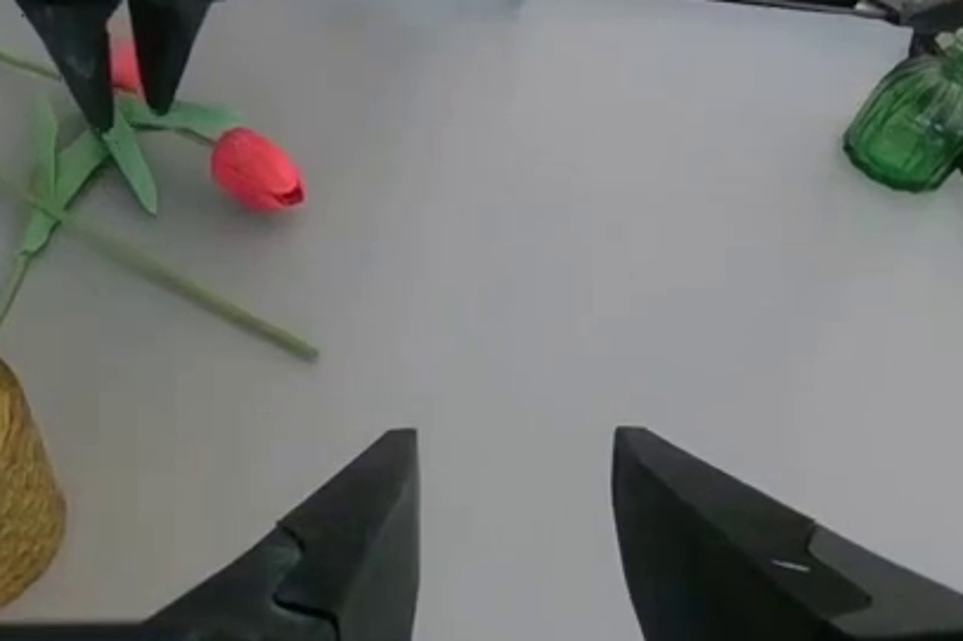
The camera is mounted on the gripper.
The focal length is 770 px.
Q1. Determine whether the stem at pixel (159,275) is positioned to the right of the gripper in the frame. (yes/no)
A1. No.

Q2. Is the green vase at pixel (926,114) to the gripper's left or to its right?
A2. Right.

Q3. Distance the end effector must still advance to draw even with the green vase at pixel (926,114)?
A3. 34.4 cm.

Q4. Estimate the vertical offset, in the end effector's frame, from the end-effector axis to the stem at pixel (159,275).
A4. 4.1 cm down.

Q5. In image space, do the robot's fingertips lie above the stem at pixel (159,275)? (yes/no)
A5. No.

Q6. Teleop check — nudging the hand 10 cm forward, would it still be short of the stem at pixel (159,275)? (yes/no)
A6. Yes.

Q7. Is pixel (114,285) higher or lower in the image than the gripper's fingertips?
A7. Higher.

